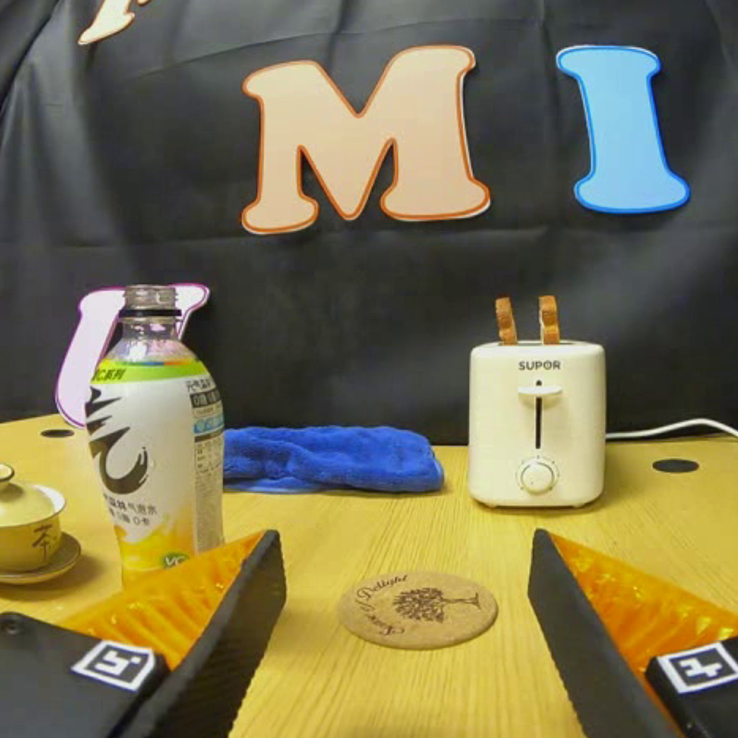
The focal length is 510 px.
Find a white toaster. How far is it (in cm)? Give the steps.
Location: (533, 381)
Opposite edges: (470, 423), (604, 423)
Size in pixels = 604 - 470 = 134 px
Actual size ≈ 12.0 cm
Depth = focal length × actual size / size in pixels = 510 × 12.0 / 134 = 45.7 cm
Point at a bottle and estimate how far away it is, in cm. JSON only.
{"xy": [154, 400], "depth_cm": 17.9}
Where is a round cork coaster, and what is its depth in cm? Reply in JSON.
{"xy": [406, 610], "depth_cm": 25.8}
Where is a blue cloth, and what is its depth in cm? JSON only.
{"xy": [286, 460], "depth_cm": 52.5}
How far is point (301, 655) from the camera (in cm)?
20.9
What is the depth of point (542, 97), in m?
0.672
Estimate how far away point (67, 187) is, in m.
0.843
